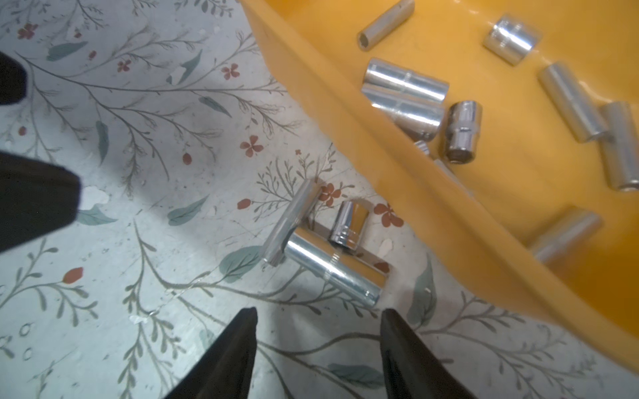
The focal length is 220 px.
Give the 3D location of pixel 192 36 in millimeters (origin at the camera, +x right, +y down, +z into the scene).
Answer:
(-100, -120, 180)

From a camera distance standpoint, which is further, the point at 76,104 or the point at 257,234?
the point at 76,104

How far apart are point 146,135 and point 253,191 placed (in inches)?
3.48

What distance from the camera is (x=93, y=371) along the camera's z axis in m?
0.111

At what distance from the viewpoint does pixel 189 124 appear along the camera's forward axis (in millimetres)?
154

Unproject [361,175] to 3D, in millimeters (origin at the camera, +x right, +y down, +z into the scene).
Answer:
(27, -11, 134)

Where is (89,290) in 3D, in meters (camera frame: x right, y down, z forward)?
(-0.125, 0.049, 0.123)

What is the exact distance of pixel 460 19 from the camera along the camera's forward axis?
0.161m

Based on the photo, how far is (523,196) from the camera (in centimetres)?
12.1

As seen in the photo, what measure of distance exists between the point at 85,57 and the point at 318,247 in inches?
9.38

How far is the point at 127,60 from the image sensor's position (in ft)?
0.578

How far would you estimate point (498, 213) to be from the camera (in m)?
0.120

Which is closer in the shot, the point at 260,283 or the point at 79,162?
the point at 260,283

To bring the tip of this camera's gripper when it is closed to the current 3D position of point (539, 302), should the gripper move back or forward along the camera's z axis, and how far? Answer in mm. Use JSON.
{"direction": "back", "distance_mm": 44}

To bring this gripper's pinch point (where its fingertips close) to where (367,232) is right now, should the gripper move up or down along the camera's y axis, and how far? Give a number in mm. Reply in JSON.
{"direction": "up", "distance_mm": 31}

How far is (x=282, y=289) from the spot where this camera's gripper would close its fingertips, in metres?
0.029

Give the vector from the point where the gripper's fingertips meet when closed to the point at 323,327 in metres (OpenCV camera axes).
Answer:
(0.003, 0.011, 0.016)

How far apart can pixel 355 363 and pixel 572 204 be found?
0.137 meters

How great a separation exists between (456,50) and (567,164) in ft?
0.306

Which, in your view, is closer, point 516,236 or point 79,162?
point 516,236

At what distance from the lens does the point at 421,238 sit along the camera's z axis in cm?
11.3

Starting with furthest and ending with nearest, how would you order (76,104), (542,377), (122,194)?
(76,104)
(122,194)
(542,377)

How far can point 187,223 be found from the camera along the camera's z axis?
0.132m

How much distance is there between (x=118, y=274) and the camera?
4.92 inches

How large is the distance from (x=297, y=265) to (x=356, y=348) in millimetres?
46

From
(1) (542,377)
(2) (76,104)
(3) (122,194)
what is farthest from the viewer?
(2) (76,104)

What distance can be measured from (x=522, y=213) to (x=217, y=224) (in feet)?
0.552
